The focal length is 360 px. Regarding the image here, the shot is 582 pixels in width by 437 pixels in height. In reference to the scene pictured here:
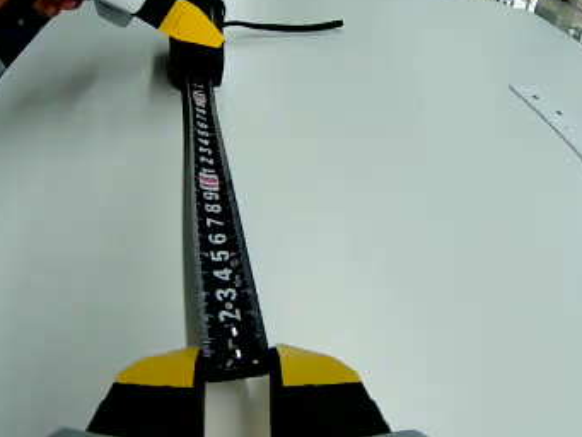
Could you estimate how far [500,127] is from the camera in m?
0.278

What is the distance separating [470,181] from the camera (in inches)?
8.91

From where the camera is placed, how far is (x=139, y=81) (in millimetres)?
282

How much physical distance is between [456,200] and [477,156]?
6.0 cm

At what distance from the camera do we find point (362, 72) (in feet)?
1.034

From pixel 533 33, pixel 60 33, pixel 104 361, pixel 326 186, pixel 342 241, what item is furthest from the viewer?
pixel 533 33

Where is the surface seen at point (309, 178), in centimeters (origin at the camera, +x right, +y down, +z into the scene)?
(1.1, -2.4, 21.6)

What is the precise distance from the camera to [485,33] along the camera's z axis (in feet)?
1.552

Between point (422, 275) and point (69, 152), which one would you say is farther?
point (69, 152)

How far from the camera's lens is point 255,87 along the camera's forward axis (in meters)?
0.281

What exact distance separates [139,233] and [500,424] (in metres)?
0.205

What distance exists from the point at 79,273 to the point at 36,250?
3.4 cm

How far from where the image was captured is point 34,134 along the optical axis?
0.739ft

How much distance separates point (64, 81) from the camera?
281 mm

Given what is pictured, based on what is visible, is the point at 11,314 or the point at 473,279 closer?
the point at 11,314

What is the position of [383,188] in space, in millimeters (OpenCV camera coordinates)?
(56, -17, 215)

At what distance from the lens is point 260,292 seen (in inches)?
6.45

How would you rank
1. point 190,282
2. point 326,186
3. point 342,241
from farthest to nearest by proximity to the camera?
point 326,186 > point 342,241 > point 190,282

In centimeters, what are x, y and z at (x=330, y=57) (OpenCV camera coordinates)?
(4.3, -15.8, 33.2)

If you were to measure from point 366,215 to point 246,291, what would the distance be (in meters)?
0.090

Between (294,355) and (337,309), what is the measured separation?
0.064 m

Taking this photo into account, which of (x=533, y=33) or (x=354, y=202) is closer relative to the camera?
(x=354, y=202)

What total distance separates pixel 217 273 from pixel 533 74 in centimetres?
48.7
